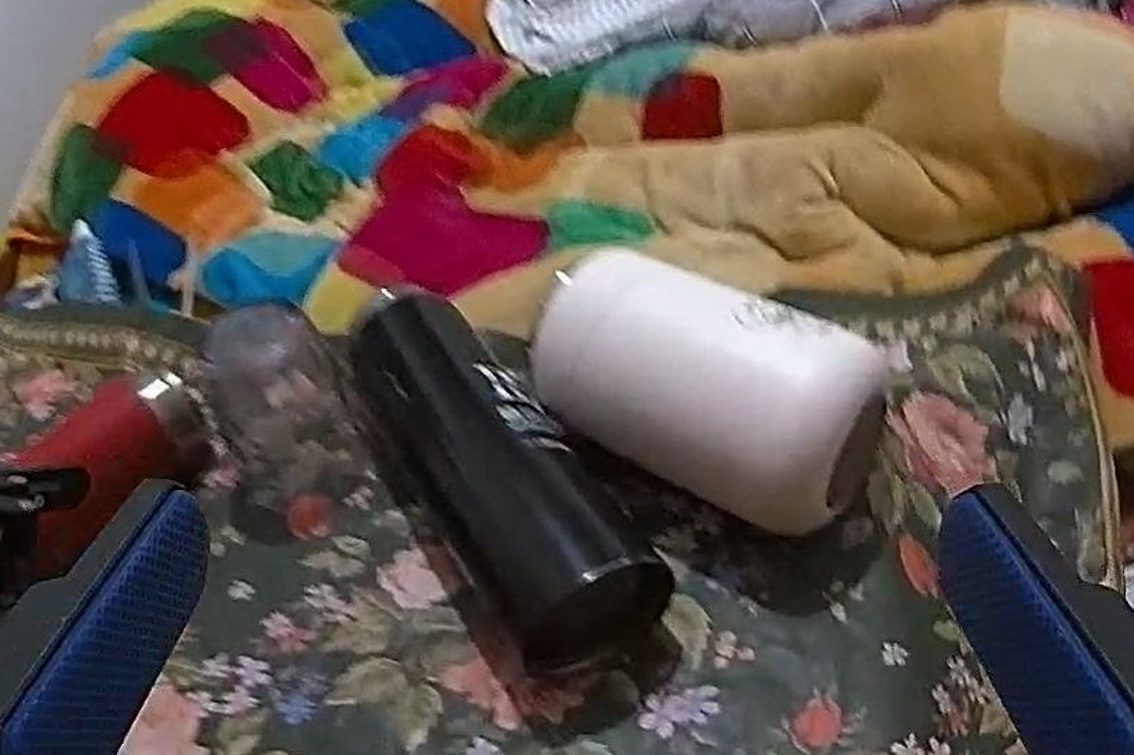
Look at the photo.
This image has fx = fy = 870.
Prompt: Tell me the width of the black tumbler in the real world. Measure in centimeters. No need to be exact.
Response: 6 cm.

